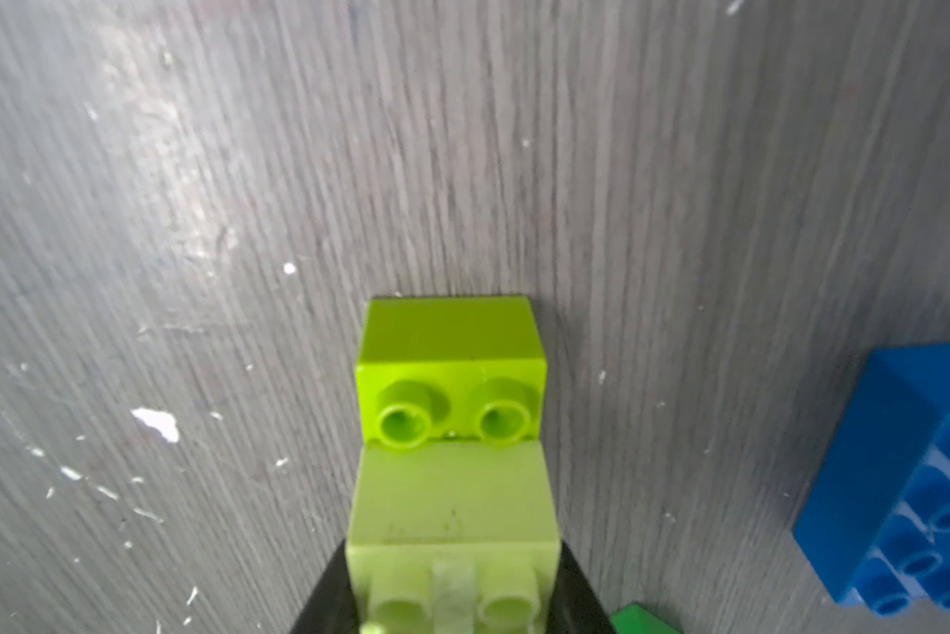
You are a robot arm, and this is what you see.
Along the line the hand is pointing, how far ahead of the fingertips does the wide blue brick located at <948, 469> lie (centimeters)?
1.2 cm.
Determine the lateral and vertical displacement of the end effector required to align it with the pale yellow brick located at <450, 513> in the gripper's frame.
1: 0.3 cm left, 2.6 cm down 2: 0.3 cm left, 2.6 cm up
2
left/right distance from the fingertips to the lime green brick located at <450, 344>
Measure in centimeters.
0.4 cm left.
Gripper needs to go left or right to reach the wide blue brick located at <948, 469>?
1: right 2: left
1
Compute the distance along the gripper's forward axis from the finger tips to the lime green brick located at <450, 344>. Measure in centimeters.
0.7 cm.
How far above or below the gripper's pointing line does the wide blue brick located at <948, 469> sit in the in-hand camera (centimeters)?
1.1 cm up.
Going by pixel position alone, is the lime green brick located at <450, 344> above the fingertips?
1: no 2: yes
2
